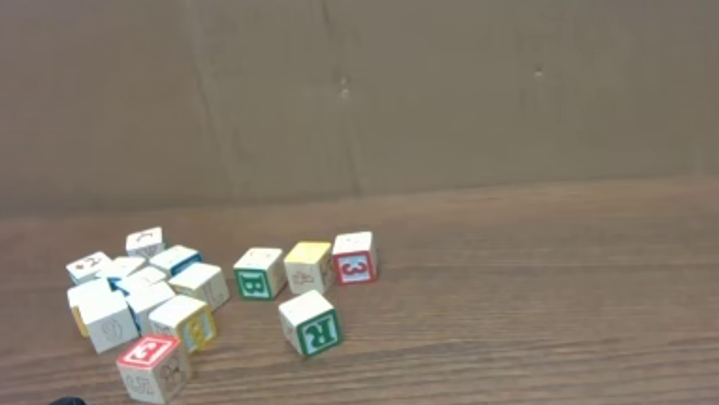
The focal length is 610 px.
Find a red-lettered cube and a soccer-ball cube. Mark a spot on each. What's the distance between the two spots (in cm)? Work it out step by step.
Red-lettered cube: pixel (153, 364), depth ~ 38.0 cm
Soccer-ball cube: pixel (311, 330), depth ~ 40.8 cm
Offset in the image plane ~ 9.5 cm
Depth offset = 40.8 - 38.0 = 2.8 cm
Straight-line distance = sqrt(offset in the image plane**2 + depth offset**2) = sqrt(9.5**2 + 2.8**2) = 9.9 cm
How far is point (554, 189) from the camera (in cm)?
60.5
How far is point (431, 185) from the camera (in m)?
0.64
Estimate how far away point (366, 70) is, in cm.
59.7
